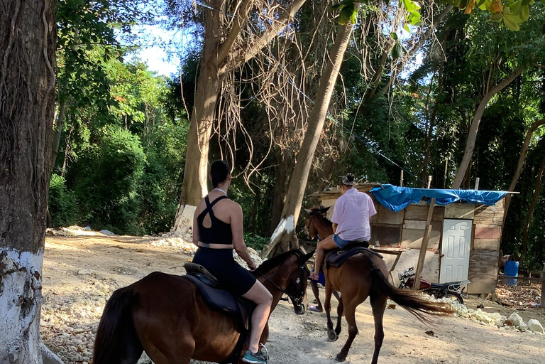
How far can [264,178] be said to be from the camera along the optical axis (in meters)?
21.2

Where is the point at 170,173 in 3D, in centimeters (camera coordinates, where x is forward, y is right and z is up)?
(2864, -602, 52)

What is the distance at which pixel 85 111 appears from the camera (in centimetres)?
2256

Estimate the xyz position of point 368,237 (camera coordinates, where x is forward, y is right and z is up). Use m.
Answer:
(7.31, 1.45, -0.84)

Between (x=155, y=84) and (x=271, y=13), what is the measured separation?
609 inches

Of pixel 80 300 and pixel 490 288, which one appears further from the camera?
pixel 490 288

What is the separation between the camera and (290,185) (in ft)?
40.6

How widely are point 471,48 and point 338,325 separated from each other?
593 inches

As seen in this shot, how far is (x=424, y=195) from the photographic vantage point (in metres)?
14.7

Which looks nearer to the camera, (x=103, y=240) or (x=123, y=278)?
(x=123, y=278)

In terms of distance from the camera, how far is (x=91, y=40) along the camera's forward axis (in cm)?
977

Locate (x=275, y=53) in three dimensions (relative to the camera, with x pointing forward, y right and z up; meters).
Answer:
(16.33, 0.11, 4.32)

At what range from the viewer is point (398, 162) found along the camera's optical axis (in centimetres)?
2173

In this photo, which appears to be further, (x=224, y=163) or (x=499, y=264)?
(x=499, y=264)

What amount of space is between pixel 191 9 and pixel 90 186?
12.7 meters

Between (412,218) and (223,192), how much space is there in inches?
473

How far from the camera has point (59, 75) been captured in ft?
32.5

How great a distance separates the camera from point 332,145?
1802 centimetres

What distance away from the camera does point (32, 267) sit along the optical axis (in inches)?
149

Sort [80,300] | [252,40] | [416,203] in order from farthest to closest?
[416,203] > [252,40] > [80,300]

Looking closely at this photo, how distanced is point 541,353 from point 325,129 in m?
10.3

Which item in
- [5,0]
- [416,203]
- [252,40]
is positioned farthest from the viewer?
[416,203]

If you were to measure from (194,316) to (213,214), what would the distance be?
847mm
